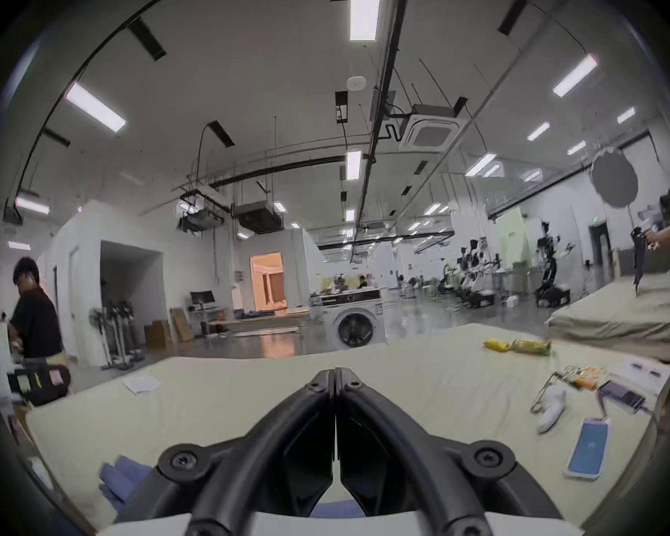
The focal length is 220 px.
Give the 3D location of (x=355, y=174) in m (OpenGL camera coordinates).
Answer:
(0.472, 2.179, -4.754)

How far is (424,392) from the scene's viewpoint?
521mm

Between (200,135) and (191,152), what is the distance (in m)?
0.847

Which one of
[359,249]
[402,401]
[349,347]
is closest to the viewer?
[402,401]

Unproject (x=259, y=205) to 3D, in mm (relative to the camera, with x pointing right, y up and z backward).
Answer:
(-2127, 1765, -5713)

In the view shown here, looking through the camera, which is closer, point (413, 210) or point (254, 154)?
point (254, 154)

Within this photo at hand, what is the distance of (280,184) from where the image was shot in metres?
8.025

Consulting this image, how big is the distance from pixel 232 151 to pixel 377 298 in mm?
6252

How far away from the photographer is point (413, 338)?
1.095 meters

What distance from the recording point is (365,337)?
212.4 centimetres

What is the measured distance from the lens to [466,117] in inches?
178.59

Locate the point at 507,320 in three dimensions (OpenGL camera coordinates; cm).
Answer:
(270.0, -79.8, -260.8)

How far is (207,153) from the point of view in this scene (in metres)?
5.272

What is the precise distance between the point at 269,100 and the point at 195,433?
18.929 ft

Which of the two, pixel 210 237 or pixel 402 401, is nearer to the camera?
pixel 402 401

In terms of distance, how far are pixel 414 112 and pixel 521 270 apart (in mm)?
3950

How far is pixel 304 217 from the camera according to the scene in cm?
950.7

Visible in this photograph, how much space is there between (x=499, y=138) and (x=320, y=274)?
327.85 inches

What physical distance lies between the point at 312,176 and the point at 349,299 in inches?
277.99

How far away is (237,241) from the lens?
7.057 metres

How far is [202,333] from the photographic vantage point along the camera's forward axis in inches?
205.75

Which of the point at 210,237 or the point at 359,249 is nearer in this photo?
the point at 210,237

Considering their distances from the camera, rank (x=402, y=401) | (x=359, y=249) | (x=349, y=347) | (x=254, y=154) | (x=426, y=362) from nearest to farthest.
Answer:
(x=402, y=401)
(x=426, y=362)
(x=349, y=347)
(x=254, y=154)
(x=359, y=249)
